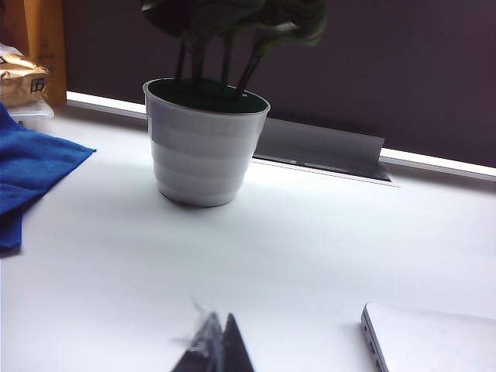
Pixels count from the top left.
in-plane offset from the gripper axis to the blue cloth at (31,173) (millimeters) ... left 271; down 119
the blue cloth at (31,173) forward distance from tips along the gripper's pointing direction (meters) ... 0.32
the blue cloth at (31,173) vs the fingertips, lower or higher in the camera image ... higher
